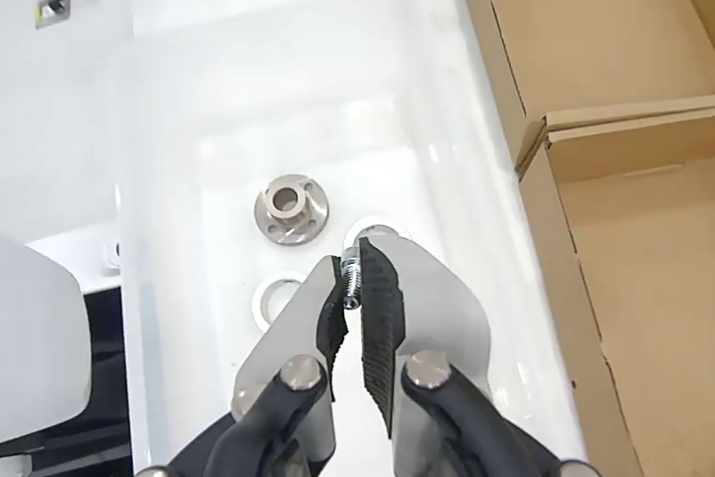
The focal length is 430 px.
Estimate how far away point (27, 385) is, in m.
0.306
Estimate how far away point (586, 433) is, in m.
0.273
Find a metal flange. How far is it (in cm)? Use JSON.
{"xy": [291, 210], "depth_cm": 30.5}
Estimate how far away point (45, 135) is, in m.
1.315
